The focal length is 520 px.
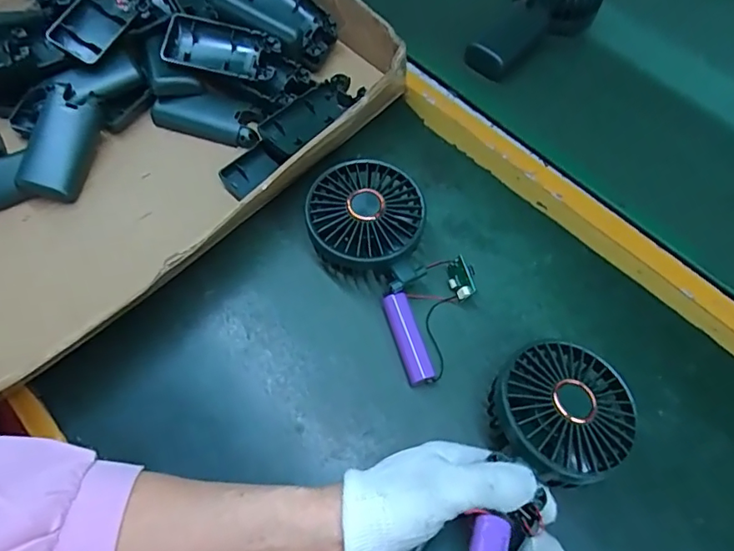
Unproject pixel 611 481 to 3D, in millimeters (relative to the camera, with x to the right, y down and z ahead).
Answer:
(162, 136, 344)

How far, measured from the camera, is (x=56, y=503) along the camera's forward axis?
10.55 inches

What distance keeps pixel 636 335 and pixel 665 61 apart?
576mm

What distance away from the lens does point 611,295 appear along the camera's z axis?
40.8 cm

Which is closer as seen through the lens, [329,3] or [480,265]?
[480,265]

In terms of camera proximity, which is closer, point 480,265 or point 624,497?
point 624,497

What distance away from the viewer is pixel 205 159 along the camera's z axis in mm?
437

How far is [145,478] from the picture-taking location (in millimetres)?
295

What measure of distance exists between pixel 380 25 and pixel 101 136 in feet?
0.83

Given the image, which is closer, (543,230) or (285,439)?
(285,439)

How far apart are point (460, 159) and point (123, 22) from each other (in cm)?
31.5

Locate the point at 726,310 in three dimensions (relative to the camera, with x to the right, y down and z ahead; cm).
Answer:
(27.7, 2.7, 40.1)

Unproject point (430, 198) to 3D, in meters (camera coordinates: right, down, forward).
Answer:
(0.053, -0.064, 0.433)

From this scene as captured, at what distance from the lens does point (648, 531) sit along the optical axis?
33.2cm

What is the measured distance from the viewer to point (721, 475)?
34.7 centimetres

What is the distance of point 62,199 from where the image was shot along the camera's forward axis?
411 millimetres

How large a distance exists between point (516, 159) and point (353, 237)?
180 millimetres

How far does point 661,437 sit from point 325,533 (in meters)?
0.24

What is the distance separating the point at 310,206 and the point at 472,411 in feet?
0.61

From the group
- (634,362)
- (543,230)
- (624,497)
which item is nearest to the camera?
(624,497)

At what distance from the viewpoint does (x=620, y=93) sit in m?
0.49

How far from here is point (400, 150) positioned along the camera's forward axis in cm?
45.1

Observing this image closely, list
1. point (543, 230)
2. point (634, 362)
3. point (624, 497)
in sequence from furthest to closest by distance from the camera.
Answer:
point (543, 230) → point (634, 362) → point (624, 497)
